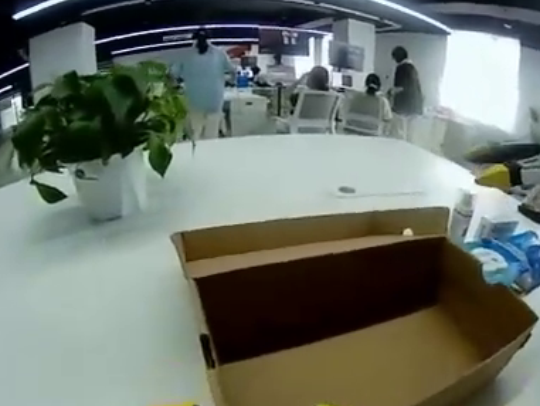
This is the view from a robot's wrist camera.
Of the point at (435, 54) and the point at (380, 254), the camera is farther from the point at (435, 54).
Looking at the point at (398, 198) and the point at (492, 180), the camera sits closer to the point at (492, 180).
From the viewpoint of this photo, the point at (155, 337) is 27.2 centimetres away.
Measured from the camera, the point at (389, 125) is 323.3 centimetres away.
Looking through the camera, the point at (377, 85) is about 292.8 centimetres away.
